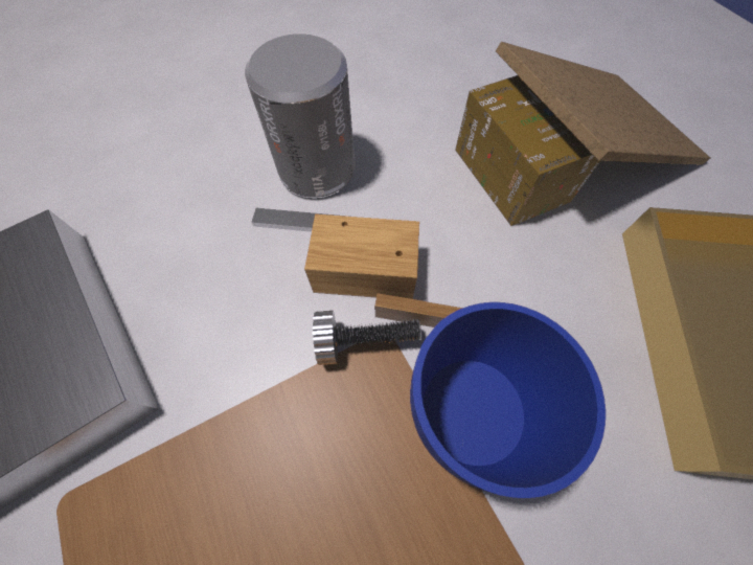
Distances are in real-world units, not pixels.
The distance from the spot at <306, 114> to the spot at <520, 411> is 25.9 centimeters.
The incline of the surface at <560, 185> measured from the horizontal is 90 deg.
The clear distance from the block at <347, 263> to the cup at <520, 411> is 4.6 centimeters.
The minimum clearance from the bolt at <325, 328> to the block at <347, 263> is 2.3 centimeters.
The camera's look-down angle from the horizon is 64 deg.
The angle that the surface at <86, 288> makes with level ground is 89 deg.
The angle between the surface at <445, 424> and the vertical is 90 deg.
